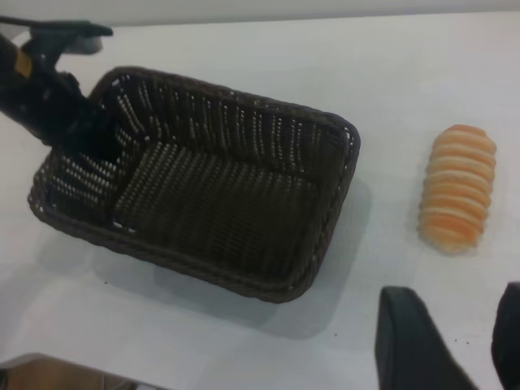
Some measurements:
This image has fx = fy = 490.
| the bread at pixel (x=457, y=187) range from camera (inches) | 18.8 |
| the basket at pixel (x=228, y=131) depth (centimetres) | 55.7 |
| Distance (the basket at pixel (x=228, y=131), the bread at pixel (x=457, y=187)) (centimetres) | 24.6 |
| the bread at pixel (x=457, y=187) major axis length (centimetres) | 13.6 |
